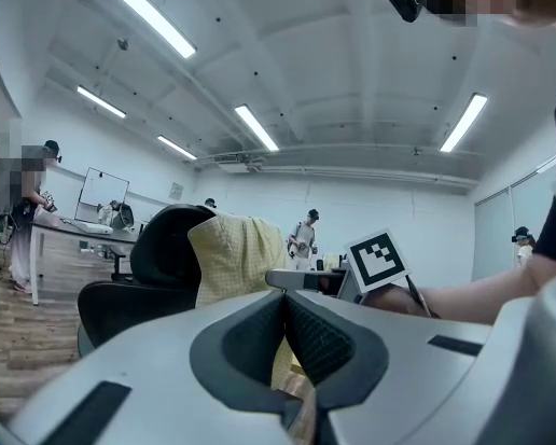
<question>Tell me how much more distant the spot at (333,179) is than the garment at pixel (236,253). Answer in m. Just the number.</question>
<answer>3.77</answer>
<question>Report the point-to-point distance between the garment at pixel (236,253) and the chair at pixel (163,249). Answer in m. Just the number.</question>
<answer>0.15</answer>
<question>Distance of the chair at pixel (163,249) from the lens? Answer in m. Just the number.</question>
<answer>0.27</answer>
<question>Please report the distance between the lens and the spot at (311,148). Answer in m. Just the number.</question>
<answer>3.32</answer>
<question>Check whether the spot at (242,161) lies at a greater depth than the spot at (414,94). Reply YES or NO.</question>
<answer>YES</answer>
<question>Of the spot at (336,136) and the spot at (250,181), which has the smaller depth?</question>
<answer>spot at (336,136)</answer>
<question>depth from camera for the spot at (303,211)
Answer in m. Just the number.</question>
<answer>4.22</answer>
